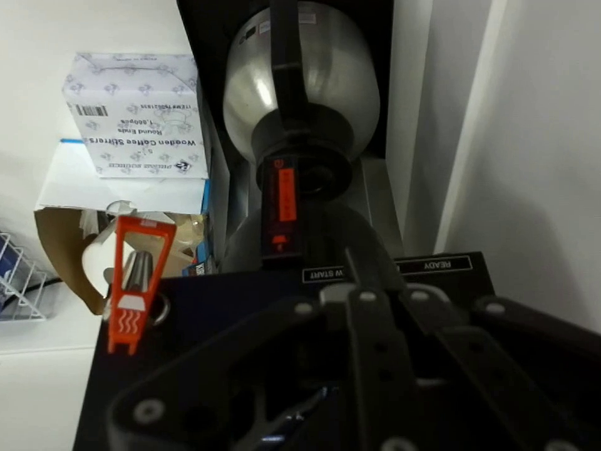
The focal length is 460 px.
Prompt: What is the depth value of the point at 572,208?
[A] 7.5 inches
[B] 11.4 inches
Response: B

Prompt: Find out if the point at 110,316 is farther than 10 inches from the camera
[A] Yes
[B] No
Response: B

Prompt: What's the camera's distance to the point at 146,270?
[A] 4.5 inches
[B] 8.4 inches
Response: B

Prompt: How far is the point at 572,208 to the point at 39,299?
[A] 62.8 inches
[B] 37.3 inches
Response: B

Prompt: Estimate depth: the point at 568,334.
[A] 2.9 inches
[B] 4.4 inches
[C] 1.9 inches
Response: B

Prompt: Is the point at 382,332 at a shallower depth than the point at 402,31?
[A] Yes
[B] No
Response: A

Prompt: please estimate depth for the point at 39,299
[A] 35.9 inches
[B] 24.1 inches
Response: A

